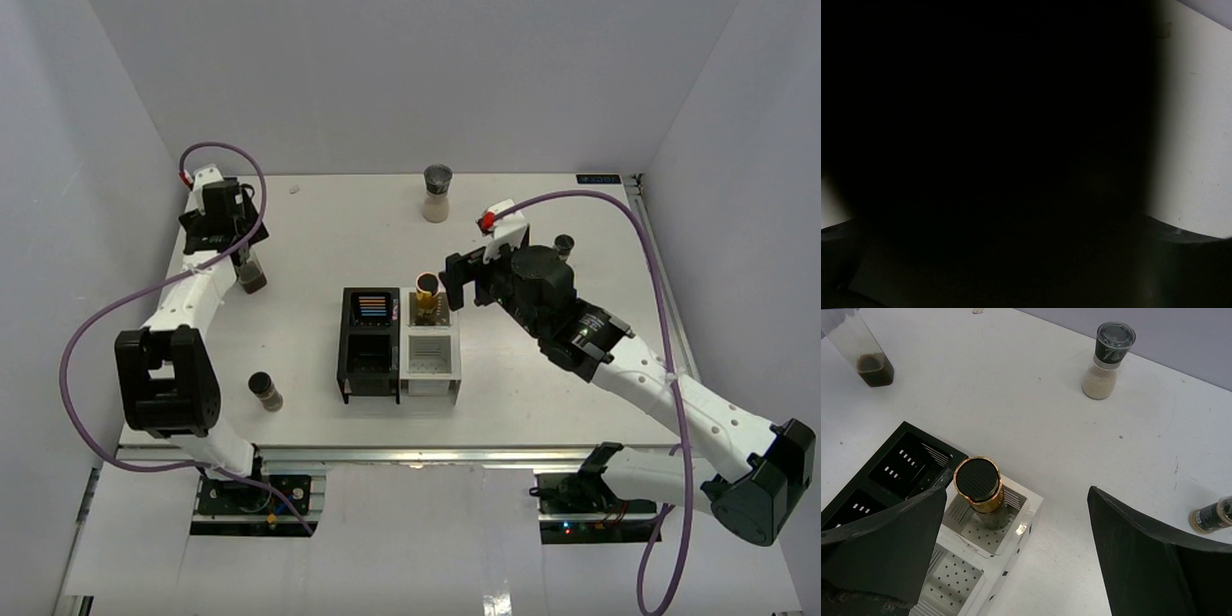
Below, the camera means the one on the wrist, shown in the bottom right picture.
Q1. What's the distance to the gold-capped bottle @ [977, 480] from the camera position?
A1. Approx. 23.5 centimeters.

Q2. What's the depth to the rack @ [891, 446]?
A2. Approx. 32.4 centimeters.

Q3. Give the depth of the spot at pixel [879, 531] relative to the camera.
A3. Approx. 8.5 centimeters.

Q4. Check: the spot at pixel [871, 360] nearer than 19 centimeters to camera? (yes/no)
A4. No.

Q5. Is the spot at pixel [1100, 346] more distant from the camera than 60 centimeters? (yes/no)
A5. No.

